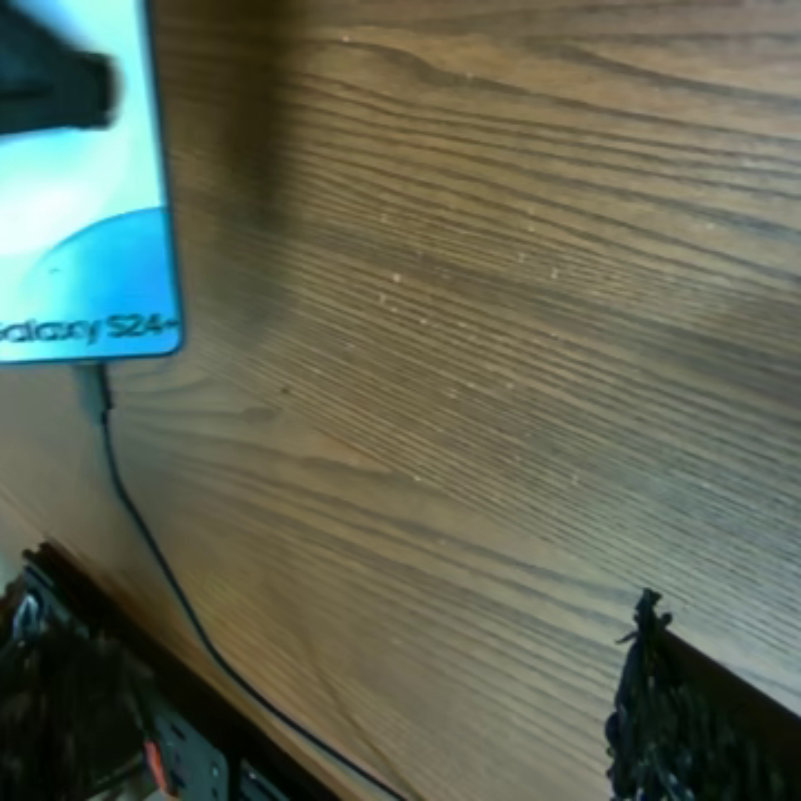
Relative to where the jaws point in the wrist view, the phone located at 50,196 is three centimetres up.
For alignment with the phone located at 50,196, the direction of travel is left.
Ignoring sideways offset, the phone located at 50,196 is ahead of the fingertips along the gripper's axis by seventeen centimetres.
